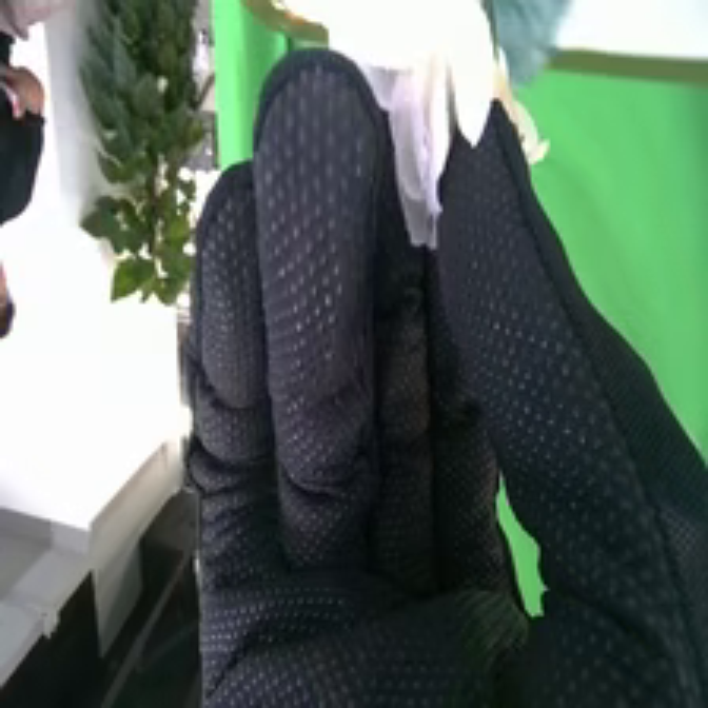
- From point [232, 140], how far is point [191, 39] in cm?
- 178 cm
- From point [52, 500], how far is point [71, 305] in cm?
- 76 cm
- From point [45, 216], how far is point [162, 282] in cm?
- 73 cm
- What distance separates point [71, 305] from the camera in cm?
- 243 cm
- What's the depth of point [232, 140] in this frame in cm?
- 121 cm
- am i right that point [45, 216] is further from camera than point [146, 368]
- no
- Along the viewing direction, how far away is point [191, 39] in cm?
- 256 cm
